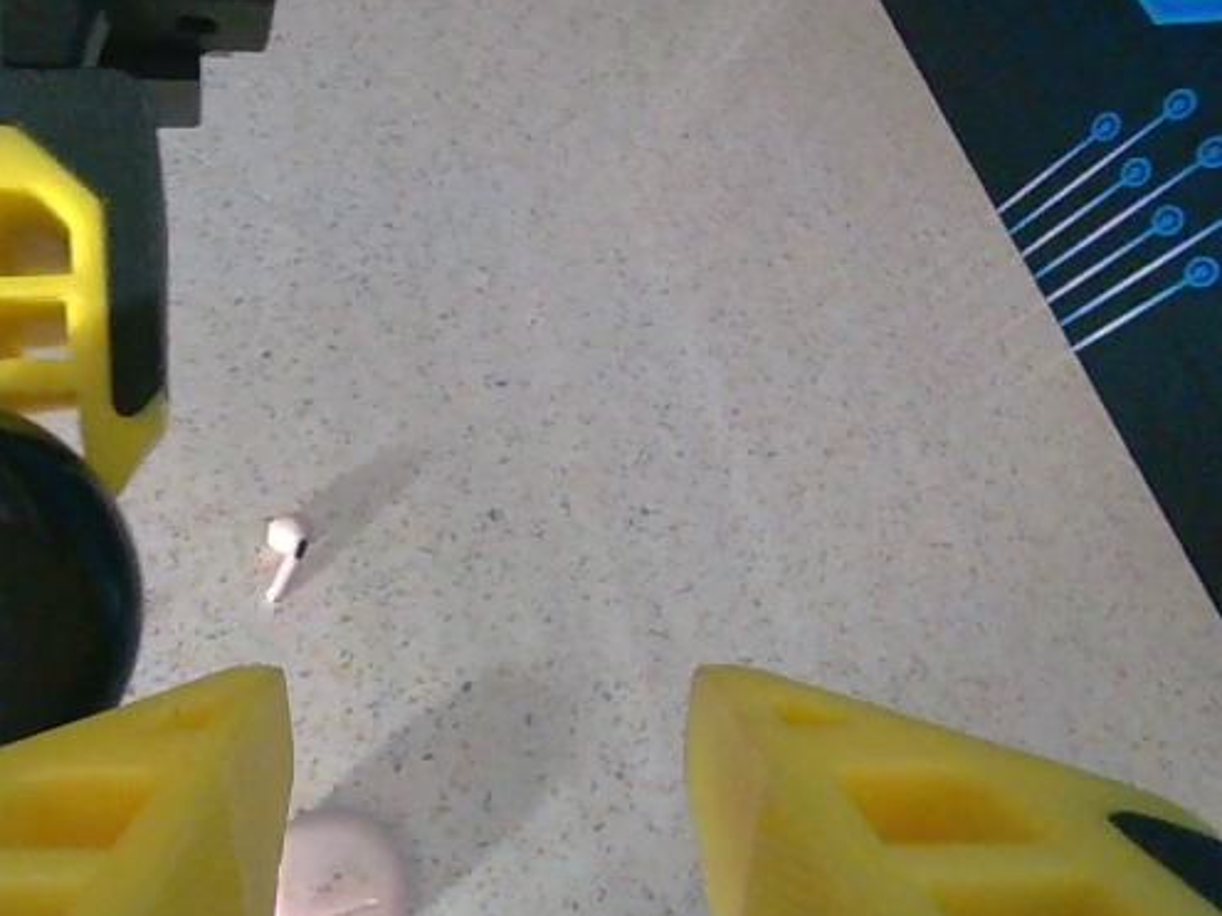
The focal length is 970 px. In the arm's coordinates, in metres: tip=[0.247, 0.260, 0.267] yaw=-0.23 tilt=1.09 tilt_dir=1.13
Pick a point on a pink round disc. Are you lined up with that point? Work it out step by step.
Pink round disc: at (341, 875)
Where the gripper would land, going straight down: (181, 907)
Gap right in the picture ≈ 0.044 m
Gap up in the picture ≈ 0.008 m
Picture right, in the arm's axes = (cos(yaw), sin(yaw)) = (cos(-0.23), sin(-0.23)) = (0.974, -0.228)
Picture up, in the arm's axes = (-sin(yaw), cos(yaw)) = (0.228, 0.974)
Move = gap right * picture right + gap up * picture up = 0.044 * (0.974, -0.228) + 0.008 * (0.228, 0.974) = (0.045, -0.002) m
Goal = tip + move = (0.247, 0.260) + (0.045, -0.002) = (0.292, 0.258) m
Length of the move = sqrt(0.045^2 + (-0.002)^2) = 0.045 m
Lined up (within 0.02 m)? 0.045 >= 0.02, so no
